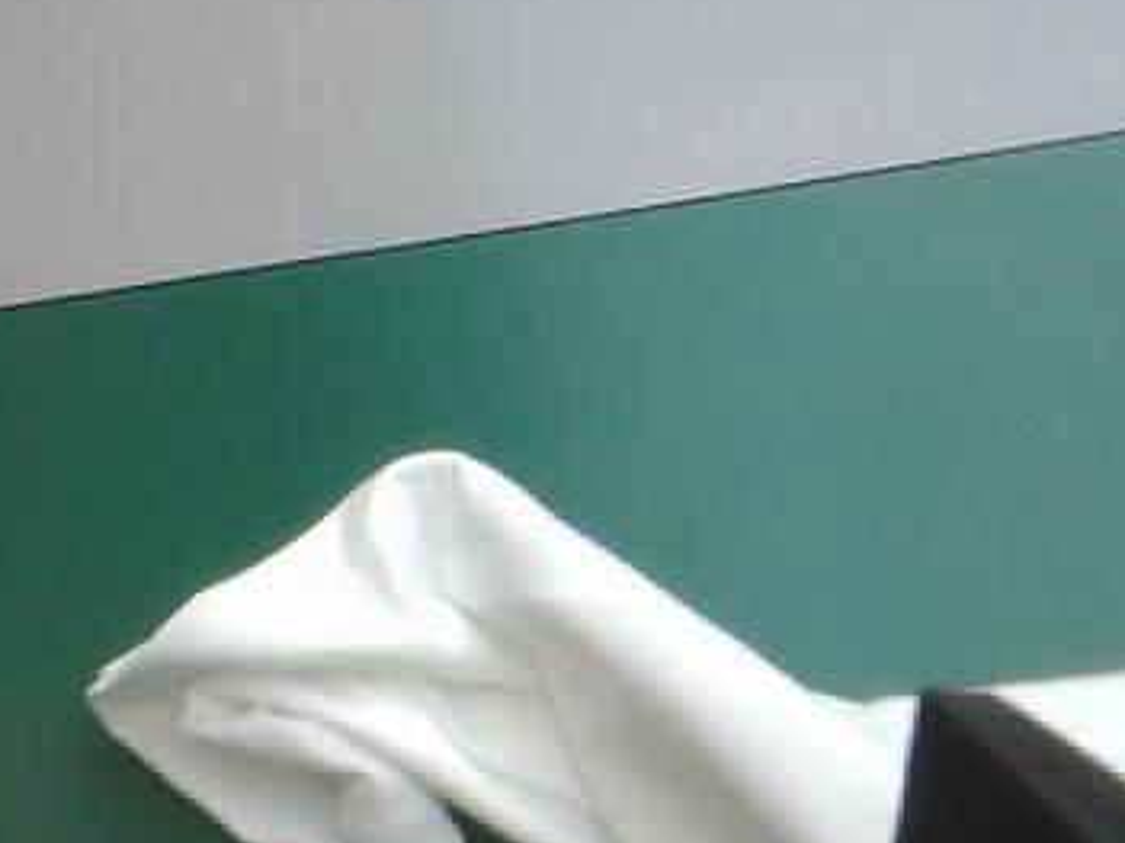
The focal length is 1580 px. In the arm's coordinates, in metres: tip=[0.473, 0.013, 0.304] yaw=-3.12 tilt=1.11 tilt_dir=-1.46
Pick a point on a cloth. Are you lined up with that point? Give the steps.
Cloth: pixel (434, 655)
Going straight down, the gripper lands: below the picture
Gap right in the picture ≈ -0.021 m
Gap up in the picture ≈ 0.142 m
Picture right, in the arm's axes = (cos(yaw), sin(yaw)) = (cos(-3.12), sin(-3.12)) = (-1.000, -0.022)
Picture up, in the arm's axes = (-sin(yaw), cos(yaw)) = (0.022, -1.000)
Move = gap right × picture right + gap up × picture up = -0.021 × (-1.000, -0.022) + 0.142 × (0.022, -1.000) = (0.024, -0.142) m
Goal = tip + move = (0.473, 0.013) + (0.024, -0.142) = (0.497, -0.129) m
Distance to move = √(0.024² + (-0.142)²) = 0.144 m
Lined up (within 0.02 m)? 0.144 ≥ 0.02, so no
